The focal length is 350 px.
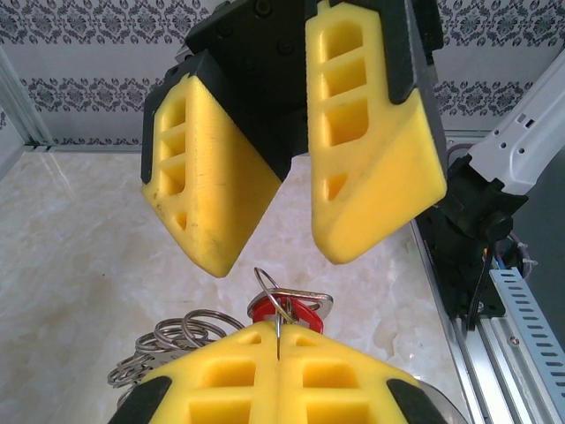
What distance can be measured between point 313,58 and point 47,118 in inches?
32.14

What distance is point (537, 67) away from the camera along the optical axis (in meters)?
0.612

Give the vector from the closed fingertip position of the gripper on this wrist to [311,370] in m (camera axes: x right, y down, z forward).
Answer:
(0.006, -0.002, -0.022)

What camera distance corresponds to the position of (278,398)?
5.9 cm

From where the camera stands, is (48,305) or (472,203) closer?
(472,203)

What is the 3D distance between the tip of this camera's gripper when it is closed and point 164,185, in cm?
5.8

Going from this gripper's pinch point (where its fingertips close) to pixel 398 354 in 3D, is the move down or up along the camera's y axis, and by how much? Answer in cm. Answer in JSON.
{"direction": "down", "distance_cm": 12.7}

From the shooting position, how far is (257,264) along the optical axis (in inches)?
19.16

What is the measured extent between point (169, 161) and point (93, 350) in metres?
0.387

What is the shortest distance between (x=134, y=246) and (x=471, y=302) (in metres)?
0.462

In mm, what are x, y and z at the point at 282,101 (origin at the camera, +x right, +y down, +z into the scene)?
(2, -46, 142)

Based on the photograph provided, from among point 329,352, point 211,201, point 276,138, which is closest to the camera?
point 329,352

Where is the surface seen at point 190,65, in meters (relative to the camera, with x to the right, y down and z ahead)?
(-0.030, -0.052, 0.120)

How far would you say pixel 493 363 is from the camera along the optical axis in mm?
390

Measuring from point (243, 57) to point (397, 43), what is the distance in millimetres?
68

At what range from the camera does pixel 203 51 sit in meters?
0.123

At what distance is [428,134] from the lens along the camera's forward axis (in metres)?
0.074

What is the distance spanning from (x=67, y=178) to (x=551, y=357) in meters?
0.758

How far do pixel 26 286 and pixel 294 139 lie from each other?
481 mm

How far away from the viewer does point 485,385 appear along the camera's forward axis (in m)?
0.374

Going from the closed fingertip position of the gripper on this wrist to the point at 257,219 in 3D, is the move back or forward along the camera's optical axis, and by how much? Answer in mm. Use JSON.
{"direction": "forward", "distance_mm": 35}

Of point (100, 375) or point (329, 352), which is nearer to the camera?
point (329, 352)

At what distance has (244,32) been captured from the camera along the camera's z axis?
12.0 cm

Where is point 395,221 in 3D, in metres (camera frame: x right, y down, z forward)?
(0.028, 0.002, 0.083)

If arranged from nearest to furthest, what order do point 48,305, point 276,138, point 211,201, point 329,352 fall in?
point 329,352, point 211,201, point 276,138, point 48,305

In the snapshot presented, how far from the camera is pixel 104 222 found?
0.545 metres

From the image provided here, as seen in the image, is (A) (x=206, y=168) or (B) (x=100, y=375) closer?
(A) (x=206, y=168)
